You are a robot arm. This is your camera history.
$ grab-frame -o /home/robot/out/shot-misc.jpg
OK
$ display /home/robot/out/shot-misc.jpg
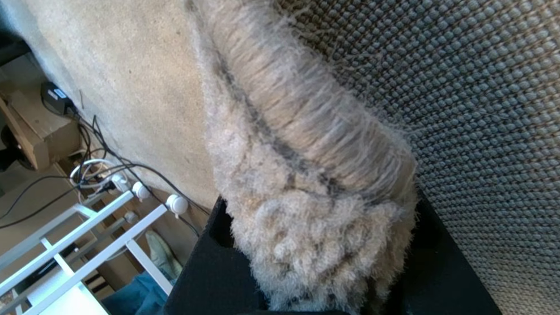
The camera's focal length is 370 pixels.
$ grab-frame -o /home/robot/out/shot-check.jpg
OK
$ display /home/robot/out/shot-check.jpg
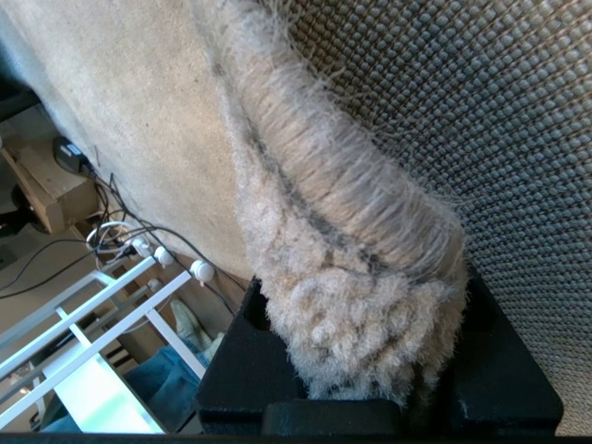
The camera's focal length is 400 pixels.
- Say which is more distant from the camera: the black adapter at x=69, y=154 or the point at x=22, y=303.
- The point at x=22, y=303.
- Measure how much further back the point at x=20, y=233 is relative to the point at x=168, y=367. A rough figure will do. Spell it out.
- Three hundred twelve millimetres.
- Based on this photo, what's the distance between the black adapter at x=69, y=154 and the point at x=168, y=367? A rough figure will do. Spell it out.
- Six hundred seventy-one millimetres.
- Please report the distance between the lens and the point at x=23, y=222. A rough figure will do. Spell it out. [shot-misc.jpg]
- One thousand four hundred ninety-nine millimetres.
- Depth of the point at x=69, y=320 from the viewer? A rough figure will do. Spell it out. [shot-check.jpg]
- Nine hundred twenty-two millimetres.
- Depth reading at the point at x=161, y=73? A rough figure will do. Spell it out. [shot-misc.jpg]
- Five hundred thirty-nine millimetres.
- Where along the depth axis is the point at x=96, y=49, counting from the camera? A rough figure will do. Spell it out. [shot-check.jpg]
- Five hundred eighty millimetres.
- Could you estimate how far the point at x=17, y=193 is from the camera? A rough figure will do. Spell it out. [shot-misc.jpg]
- One thousand five hundred forty-three millimetres.
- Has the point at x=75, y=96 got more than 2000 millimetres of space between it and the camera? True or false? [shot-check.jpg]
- False.
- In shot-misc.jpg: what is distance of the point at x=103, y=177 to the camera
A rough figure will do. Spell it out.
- One thousand one hundred eighty-seven millimetres.
